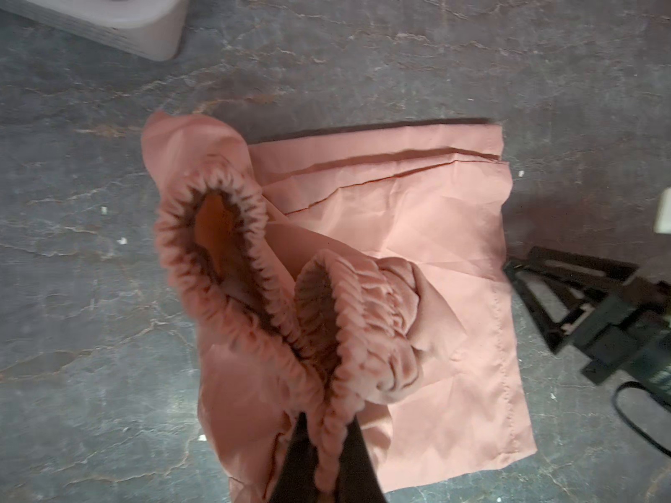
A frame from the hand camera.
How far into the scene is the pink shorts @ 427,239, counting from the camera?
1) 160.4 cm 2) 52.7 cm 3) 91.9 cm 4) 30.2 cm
4
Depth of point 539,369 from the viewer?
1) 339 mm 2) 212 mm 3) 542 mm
1
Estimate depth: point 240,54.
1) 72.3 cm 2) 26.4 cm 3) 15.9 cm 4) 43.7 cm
2
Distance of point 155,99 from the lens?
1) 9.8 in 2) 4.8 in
1
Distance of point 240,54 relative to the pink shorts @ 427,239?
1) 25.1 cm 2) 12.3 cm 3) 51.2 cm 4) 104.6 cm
1
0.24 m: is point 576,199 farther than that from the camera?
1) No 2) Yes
2
